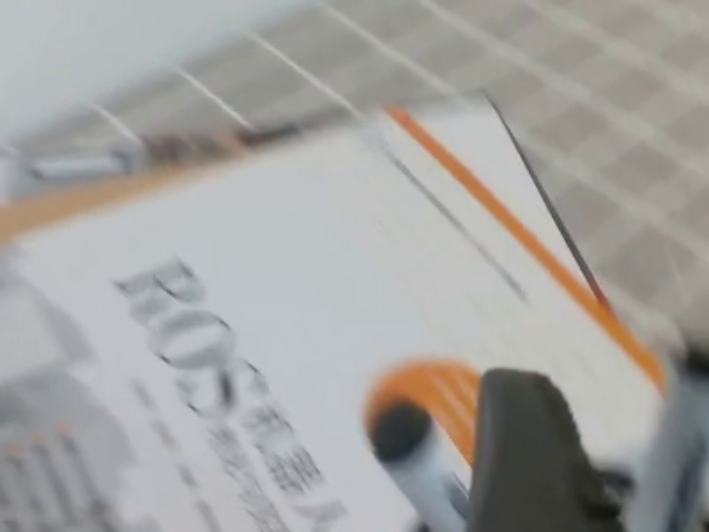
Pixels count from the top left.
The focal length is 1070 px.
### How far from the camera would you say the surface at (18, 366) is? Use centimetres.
~37.1 cm

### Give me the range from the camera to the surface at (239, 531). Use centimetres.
~33.3 cm

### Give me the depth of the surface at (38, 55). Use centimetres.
~48.6 cm

